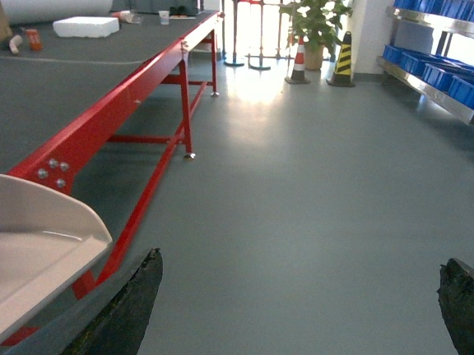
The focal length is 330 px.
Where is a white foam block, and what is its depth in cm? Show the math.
Pixel: (85, 26)
Edge pixels: (53, 27), (119, 27)
Size in pixels = 119 - 53 = 66 px
Actual size ≈ 35.9 cm
Depth = focal length * actual size / size in pixels = 330 * 35.9 / 66 = 179.5 cm
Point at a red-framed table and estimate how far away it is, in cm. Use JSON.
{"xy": [123, 100], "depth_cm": 104.7}
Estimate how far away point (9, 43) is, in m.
1.41
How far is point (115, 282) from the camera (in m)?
0.08
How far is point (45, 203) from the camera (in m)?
0.28
